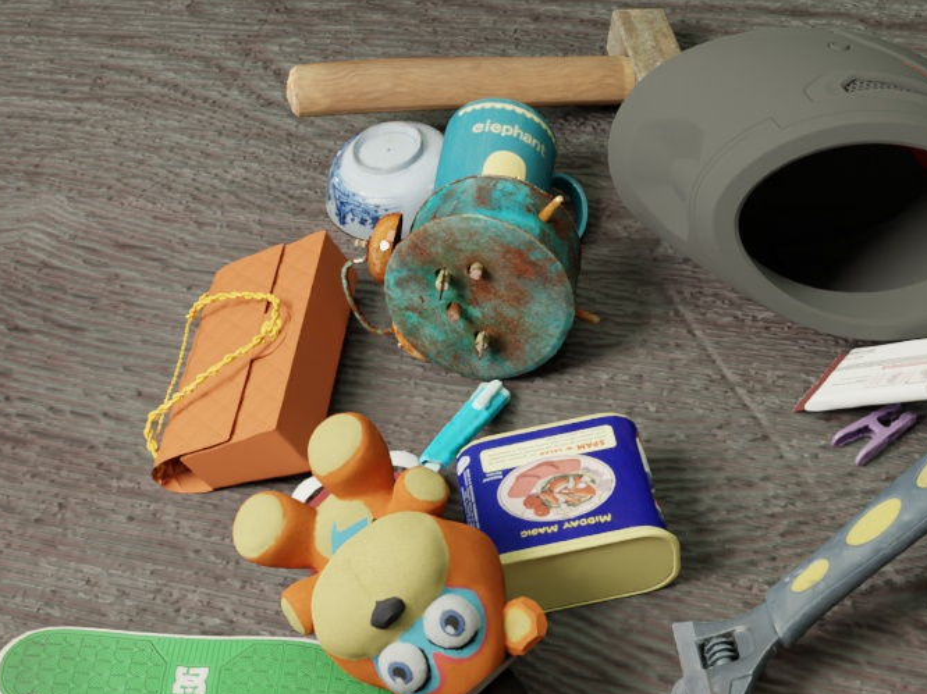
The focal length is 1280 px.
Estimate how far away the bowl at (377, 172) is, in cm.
95.4
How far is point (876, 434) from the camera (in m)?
0.748
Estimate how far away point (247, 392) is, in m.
0.810
